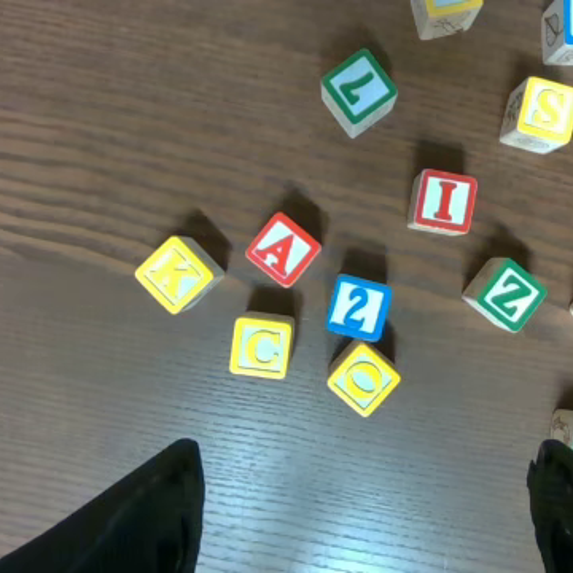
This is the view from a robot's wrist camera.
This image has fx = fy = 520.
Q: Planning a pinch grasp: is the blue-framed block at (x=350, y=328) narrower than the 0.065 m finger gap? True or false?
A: True.
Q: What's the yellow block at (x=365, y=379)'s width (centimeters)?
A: Maybe 3.1 cm.
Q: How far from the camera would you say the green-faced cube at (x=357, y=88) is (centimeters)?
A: It's about 26.7 cm away.
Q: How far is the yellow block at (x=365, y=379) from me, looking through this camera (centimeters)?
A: Roughly 27.6 cm.
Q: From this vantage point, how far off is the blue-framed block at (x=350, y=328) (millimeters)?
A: Around 273 mm.
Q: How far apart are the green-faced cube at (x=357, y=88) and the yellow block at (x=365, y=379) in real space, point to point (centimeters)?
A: Roughly 15.2 cm.
